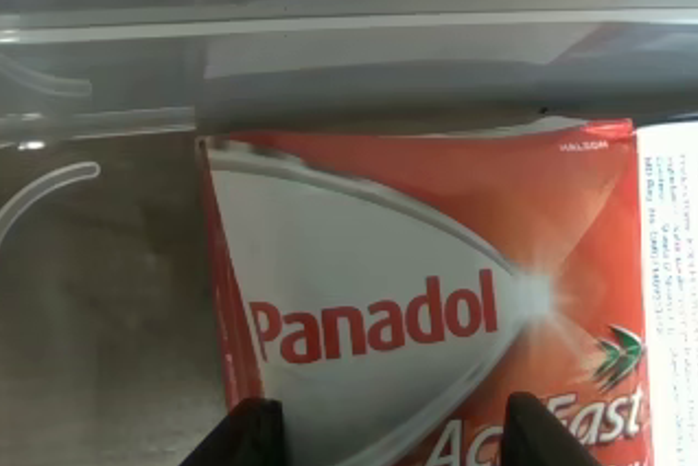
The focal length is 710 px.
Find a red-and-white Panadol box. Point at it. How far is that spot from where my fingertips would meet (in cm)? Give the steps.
Where the fingertips would meet: at (367, 433), depth ≈ 9.5 cm
Red-and-white Panadol box: at (429, 259), depth ≈ 10.0 cm
Ahead = object depth - fingertip depth = 10.0 - 9.5 = 0.5 cm
Right of the fingertips ≈ 0.9 cm
Down from the fingertips ≈ -2.3 cm
Total distance = √(ahead² + right² + down²) = √(0.5² + 0.9² + (-2.3)²) = 2.5 cm
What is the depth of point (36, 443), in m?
0.13
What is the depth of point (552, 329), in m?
0.10
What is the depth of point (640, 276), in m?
0.11
